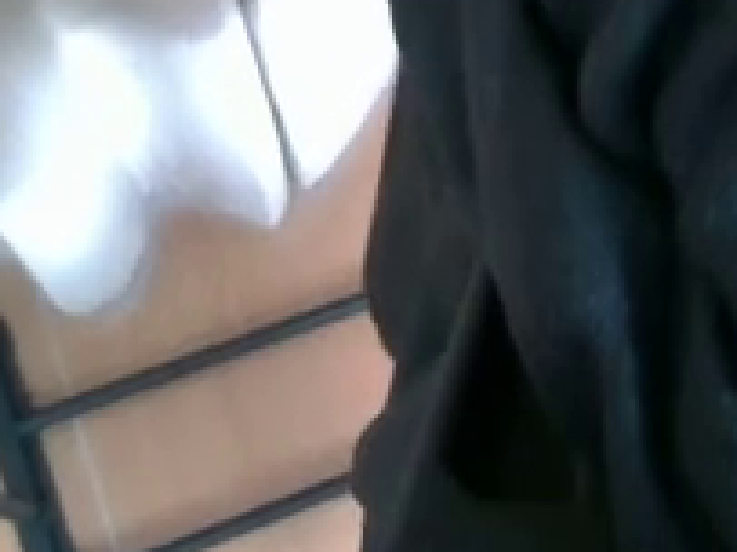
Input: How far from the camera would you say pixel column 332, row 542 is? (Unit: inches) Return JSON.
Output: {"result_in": 47.7}
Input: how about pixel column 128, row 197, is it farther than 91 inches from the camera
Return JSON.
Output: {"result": false}
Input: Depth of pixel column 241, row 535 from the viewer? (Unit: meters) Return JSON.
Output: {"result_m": 1.219}
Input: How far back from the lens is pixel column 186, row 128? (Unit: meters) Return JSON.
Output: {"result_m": 1.112}
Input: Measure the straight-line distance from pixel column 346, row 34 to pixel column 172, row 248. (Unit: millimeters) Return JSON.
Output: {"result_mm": 342}
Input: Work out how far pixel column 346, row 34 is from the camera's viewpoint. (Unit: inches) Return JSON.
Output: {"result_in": 42.9}
